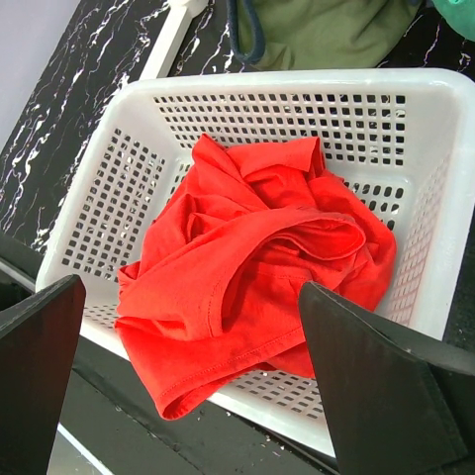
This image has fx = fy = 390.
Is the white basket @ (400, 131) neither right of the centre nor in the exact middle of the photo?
No
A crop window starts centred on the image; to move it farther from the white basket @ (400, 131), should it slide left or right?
Left
